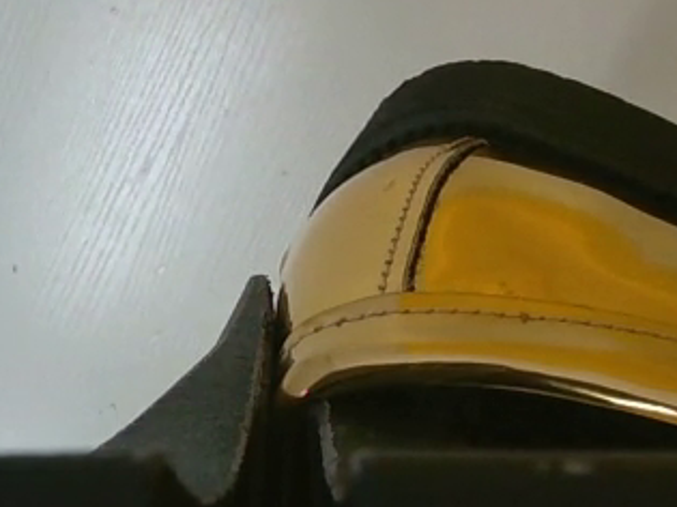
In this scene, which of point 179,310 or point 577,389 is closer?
point 577,389

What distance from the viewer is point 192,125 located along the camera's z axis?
14.72 inches

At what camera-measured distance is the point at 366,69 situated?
1.164ft

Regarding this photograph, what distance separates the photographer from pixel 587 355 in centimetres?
9.9

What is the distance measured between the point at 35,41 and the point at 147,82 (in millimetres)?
58

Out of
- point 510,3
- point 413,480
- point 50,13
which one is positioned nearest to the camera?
point 413,480

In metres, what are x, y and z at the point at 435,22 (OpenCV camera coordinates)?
(0.040, -0.096, 0.345)

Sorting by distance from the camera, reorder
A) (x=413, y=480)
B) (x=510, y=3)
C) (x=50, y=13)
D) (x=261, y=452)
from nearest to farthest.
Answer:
(x=413, y=480), (x=261, y=452), (x=510, y=3), (x=50, y=13)

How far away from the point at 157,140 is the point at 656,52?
0.708ft

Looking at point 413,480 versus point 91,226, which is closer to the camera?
point 413,480

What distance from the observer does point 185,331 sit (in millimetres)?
402

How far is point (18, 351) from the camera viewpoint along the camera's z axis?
42.1cm

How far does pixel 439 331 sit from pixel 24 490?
71 mm

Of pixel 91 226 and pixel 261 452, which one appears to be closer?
pixel 261 452

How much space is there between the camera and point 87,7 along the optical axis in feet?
1.205

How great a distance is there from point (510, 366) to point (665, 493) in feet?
0.207

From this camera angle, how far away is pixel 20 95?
0.384 metres

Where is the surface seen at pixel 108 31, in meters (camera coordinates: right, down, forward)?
(-0.104, -0.100, 0.369)

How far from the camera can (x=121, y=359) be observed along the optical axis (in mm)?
412

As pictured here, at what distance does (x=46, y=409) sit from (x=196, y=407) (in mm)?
365

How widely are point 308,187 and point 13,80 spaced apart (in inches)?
5.85

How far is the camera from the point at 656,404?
9.7cm

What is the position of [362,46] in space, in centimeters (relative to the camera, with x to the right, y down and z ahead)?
(1.0, -8.8, 35.2)
